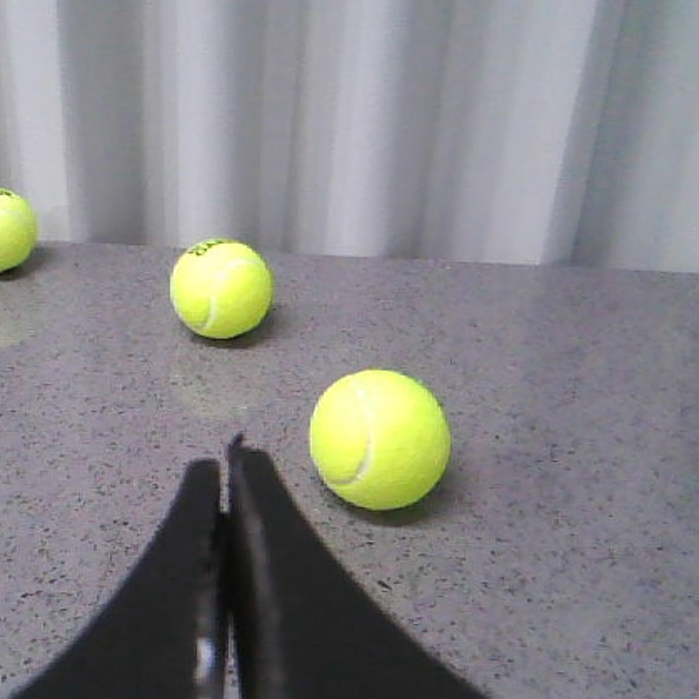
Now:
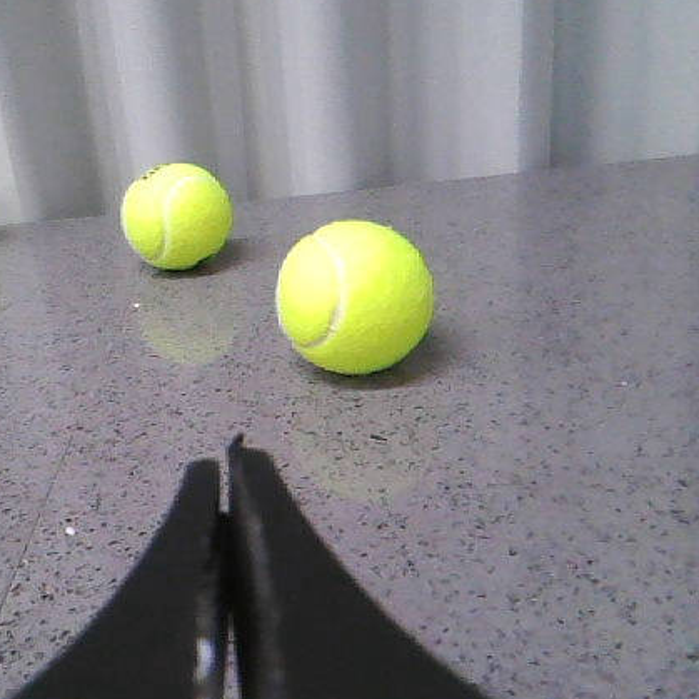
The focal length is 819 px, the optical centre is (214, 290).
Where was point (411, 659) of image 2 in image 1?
on the gripper
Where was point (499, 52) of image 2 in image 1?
[542, 153]
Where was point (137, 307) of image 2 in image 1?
[177, 379]
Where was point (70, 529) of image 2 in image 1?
hidden
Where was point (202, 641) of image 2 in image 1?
on the gripper
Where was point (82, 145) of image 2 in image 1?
[134, 174]
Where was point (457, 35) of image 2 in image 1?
[505, 129]
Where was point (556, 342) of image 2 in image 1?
[549, 499]
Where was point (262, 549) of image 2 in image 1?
on the gripper
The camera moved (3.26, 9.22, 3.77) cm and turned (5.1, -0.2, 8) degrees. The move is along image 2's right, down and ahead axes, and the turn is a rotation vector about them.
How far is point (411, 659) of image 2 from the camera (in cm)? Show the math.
Match in image 1: it moves with the camera, so can't triangulate
Depth by eye ≈ 6.7 cm
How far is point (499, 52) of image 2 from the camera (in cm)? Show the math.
Match in image 1: (542, 153)
Lens distortion: small
With the camera's turn undone = (542, 153) rotated by (-5.1, 0.2, -8) degrees = (524, 183)
Parallax in y = 183 - 52 = 131 px
Pixels from centre = 183 - 290 = -107 px
Depth = (focal length * move down - pixels from centre * move ahead) / parallax = (819 * 9.22 - (-107) * 3.77) / 131 = (7551.18 - (-403.39)) / 131 = 7954.57 / 131 = 60.7 cm
